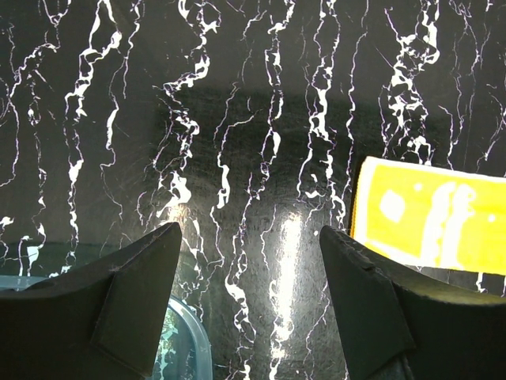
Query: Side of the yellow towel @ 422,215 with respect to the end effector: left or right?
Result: right
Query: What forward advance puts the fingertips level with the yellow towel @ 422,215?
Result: 146 mm
